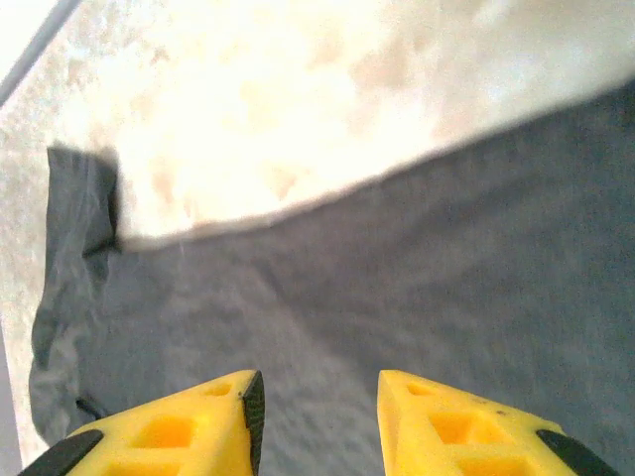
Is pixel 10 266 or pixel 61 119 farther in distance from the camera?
pixel 10 266

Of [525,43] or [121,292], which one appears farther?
[121,292]

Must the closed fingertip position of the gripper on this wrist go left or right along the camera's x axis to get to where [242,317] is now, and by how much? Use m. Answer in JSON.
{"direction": "left", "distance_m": 0.053}

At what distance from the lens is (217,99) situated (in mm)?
275

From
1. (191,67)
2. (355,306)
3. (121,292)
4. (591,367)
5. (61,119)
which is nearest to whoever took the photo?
(591,367)

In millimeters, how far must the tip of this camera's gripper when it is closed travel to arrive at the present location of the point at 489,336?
117

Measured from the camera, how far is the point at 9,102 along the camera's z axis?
0.512 metres

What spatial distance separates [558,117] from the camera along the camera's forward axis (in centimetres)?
15.7

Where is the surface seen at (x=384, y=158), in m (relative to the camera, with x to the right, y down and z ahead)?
(0.035, -0.044, 0.203)

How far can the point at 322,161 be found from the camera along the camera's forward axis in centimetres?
22.6

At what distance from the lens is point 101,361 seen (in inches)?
16.02

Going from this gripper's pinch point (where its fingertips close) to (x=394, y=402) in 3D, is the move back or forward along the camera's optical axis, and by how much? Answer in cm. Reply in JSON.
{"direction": "back", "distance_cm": 1.8}

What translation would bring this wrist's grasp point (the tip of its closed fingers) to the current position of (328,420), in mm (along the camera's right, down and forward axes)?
(6, 74, 143)

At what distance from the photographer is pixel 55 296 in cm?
46.6

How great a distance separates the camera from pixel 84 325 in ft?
1.393

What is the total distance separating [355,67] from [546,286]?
0.471 feet

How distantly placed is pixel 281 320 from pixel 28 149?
1.460 feet

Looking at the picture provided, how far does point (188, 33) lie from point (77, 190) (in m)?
0.225

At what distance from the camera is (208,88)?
280 mm

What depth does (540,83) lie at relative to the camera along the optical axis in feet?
0.526

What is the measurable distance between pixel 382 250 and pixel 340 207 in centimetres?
3.5

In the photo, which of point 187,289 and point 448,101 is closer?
point 448,101

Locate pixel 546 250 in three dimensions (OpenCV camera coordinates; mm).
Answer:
(96, 3, 163)

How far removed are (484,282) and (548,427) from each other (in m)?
0.121

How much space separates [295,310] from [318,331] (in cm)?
2.1

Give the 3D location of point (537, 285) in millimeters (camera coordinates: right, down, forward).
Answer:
(94, 18, 166)

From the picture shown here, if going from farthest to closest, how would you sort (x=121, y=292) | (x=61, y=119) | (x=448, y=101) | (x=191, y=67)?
(x=61, y=119) > (x=121, y=292) > (x=191, y=67) > (x=448, y=101)
